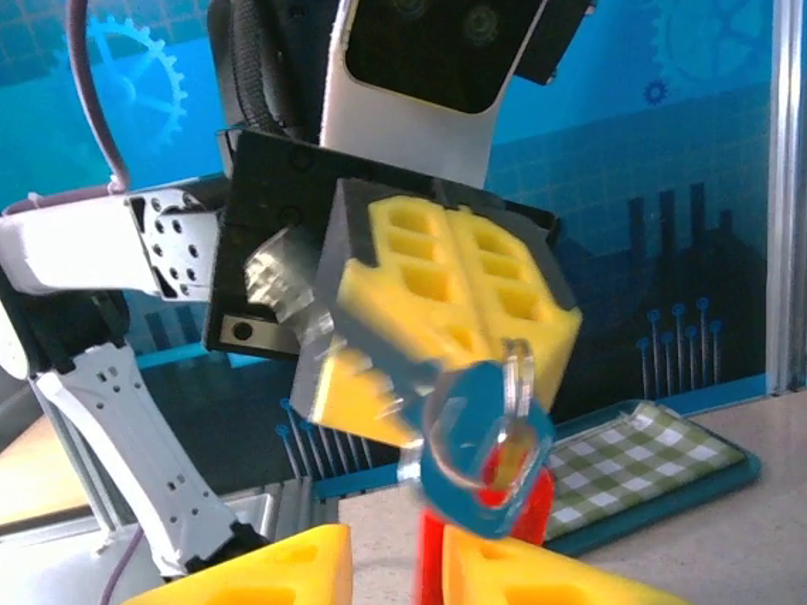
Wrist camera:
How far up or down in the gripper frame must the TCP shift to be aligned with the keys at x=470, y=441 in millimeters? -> up by 21 mm
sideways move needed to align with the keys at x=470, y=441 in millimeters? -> right by 11 mm
